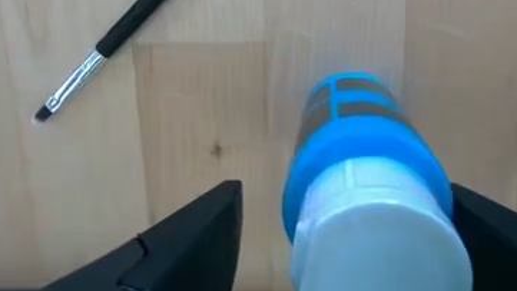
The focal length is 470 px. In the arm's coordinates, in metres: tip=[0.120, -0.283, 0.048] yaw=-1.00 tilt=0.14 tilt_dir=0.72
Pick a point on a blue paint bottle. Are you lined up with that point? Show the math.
Blue paint bottle: at (365, 222)
Going straight down, the gripper lands at: (337, 201)
Error right in the image ≈ 0.001 m
Error up in the image ≈ 0.013 m (measured in the arm's xy plane; from this camera angle, the point appears below the landing spot)
Image right, in the arm's axes = (cos(yaw), sin(yaw)) = (cos(-1.00), sin(-1.00)) = (0.540, -0.841)
Image up, in the arm's axes = (-sin(yaw), cos(yaw)) = (0.841, 0.540)
Move = error right · image right + error up · image up = 0.001 · (0.540, -0.841) + 0.013 · (0.841, 0.540) = (0.011, 0.006) m
New position = tip + move = (0.120, -0.283) + (0.011, 0.006) = (0.131, -0.277) m
Distance to move = √(0.011² + 0.006²) = 0.013 m
Lined up (within 0.02 m)? 0.013 < 0.02, so yes
